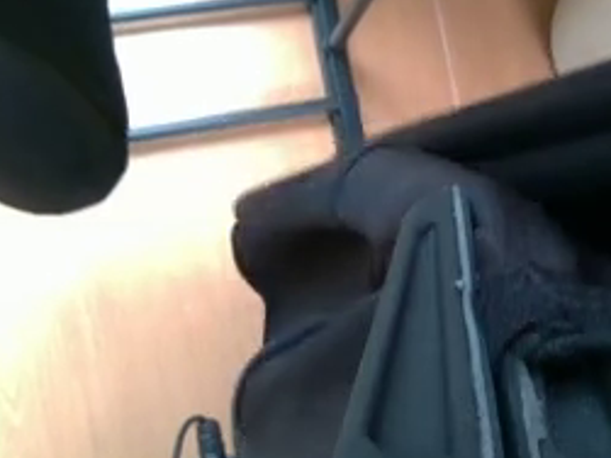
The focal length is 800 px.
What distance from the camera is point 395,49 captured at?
1.171m

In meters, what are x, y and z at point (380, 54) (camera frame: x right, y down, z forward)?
(0.113, -0.255, 1.167)

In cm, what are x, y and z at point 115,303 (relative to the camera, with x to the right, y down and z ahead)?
(-24.2, 9.7, 106.9)

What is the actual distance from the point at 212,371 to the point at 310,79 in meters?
0.431

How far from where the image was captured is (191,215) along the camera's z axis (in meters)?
1.091

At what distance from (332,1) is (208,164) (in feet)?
0.978

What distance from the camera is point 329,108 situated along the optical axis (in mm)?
1136

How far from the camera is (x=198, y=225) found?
109.2 centimetres

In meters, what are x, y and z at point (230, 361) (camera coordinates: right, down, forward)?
(-0.098, 0.178, 1.082)

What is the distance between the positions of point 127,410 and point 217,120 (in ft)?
1.319

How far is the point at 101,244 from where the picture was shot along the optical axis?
1073mm

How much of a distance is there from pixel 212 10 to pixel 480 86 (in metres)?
0.404

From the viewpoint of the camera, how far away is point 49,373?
105.1 centimetres

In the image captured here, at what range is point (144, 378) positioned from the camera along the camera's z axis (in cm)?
106.5

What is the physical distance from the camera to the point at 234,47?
114.6cm

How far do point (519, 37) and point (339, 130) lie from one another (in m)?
0.330

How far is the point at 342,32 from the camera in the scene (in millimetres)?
1072
